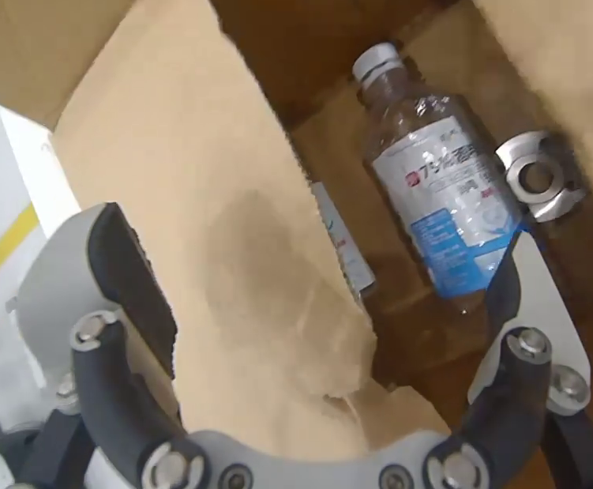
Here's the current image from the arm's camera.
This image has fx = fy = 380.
Operator: what is distance of the spot at x=275, y=149 to the camera
Robot: 12 cm
Operator: Tell me the distance from the viewpoint to the spot at x=335, y=47.
Robot: 23 cm
Operator: Camera-to-spot at x=395, y=260 range?
Robot: 27 cm
